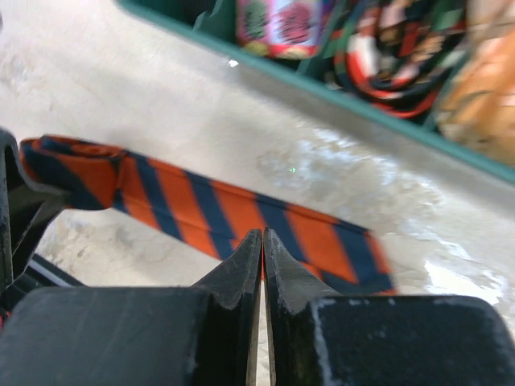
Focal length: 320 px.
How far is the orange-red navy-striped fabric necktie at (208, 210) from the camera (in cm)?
27.4
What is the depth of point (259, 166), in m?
0.238
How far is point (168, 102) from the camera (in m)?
0.257
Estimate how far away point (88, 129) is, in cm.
29.0
